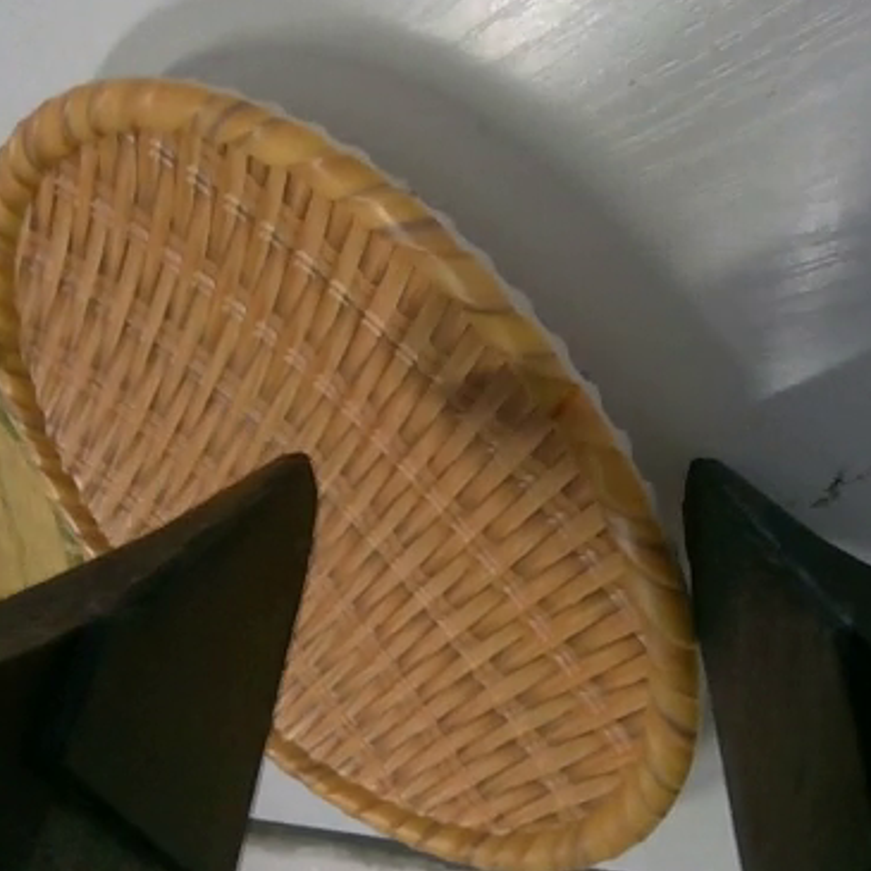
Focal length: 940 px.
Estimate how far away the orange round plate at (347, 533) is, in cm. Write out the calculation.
True size ≈ 16.5 cm
Edges: (37, 110), (652, 828)
Size in pixels = sqrt((652 - 37)^2 + (828 - 110)^2) = 945 px
Depth = focal length * true size / size in pixels = 940 * 16.5 / 945 = 16.4 cm
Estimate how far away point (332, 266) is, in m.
0.141
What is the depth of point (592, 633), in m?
0.156
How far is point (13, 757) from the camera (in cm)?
6.6
